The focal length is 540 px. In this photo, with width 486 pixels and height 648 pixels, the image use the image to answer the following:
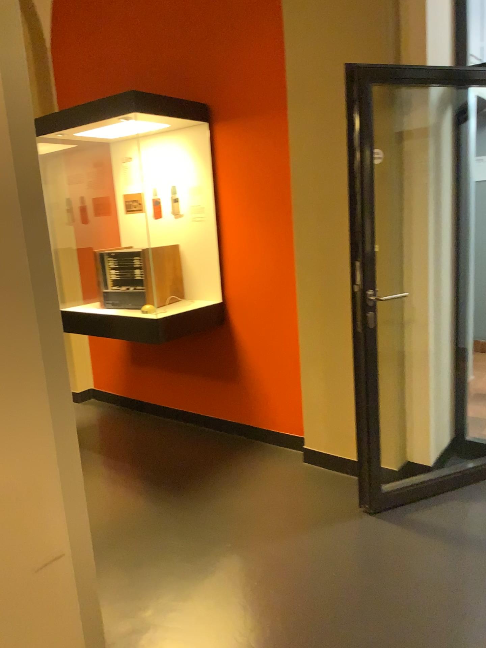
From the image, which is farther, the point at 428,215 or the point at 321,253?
the point at 321,253

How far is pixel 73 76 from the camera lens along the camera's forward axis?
3.88 m

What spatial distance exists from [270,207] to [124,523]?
1.85 metres

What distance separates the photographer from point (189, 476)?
3049 mm

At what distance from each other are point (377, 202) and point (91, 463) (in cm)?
223

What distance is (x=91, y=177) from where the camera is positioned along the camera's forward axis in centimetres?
405

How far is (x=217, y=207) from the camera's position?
3328 millimetres

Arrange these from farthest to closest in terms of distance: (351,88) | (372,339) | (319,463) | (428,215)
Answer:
1. (319,463)
2. (428,215)
3. (372,339)
4. (351,88)

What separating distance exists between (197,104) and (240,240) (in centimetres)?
85

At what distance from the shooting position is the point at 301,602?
2016 millimetres

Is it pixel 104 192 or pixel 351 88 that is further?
pixel 104 192

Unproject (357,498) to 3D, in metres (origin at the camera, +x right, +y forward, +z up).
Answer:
(0.56, 2.63, -0.89)

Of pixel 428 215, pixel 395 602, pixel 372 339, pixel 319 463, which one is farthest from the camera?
pixel 319 463

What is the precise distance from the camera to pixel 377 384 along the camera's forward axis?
2.52m

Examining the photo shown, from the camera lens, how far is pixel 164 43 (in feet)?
11.0

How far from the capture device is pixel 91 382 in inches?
181

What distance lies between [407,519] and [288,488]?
63 cm

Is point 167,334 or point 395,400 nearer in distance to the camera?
point 395,400

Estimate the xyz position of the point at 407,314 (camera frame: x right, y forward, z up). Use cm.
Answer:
(84, 272, 2)

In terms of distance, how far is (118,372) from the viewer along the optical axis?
14.0 ft

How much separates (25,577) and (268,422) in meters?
2.51

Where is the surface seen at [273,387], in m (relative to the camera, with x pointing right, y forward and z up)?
(0.20, 3.34, -0.44)

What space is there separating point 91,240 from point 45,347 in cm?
325
